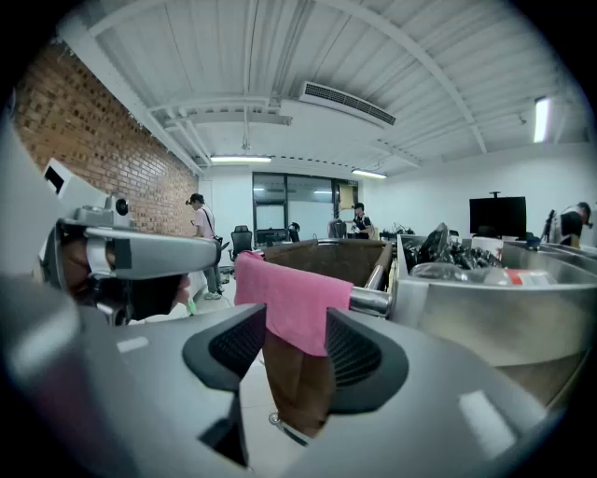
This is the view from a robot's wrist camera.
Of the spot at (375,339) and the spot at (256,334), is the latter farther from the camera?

Yes.

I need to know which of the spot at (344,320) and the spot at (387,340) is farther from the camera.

The spot at (344,320).

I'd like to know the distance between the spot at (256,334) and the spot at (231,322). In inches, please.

1.1 in.

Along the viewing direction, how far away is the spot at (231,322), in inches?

2.5 in.

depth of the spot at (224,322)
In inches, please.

2.4 in.

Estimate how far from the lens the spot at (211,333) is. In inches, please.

1.9 in.

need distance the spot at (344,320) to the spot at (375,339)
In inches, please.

1.0 in.

